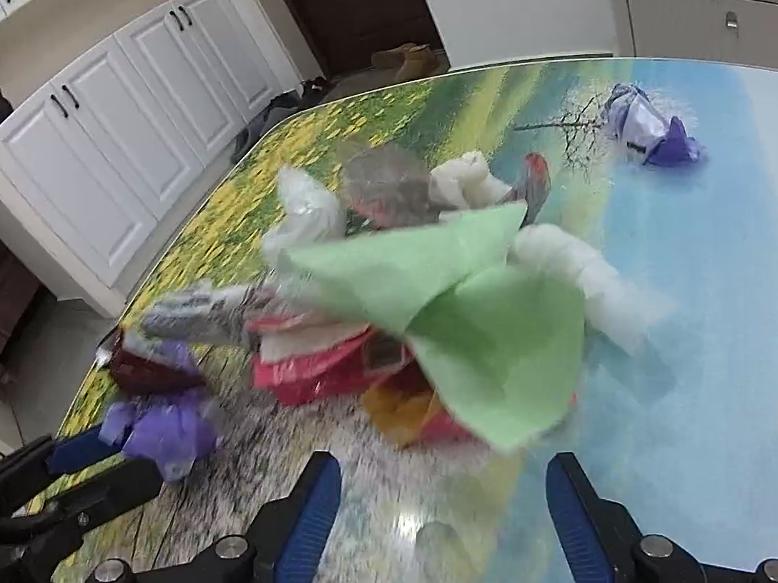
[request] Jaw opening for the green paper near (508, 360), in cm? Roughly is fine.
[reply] Around 5 cm across.
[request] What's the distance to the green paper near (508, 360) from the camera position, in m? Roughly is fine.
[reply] The depth is 0.12 m.
